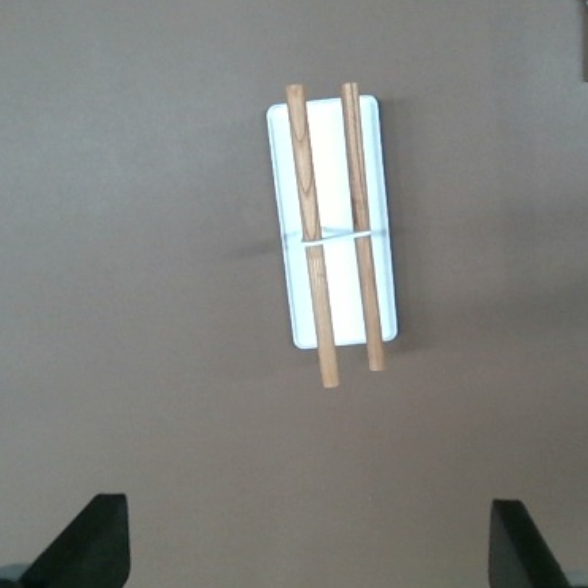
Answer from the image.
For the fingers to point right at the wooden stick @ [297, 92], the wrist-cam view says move up.
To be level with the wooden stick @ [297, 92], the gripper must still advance 31.6 cm.
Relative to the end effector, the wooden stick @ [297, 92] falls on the left.
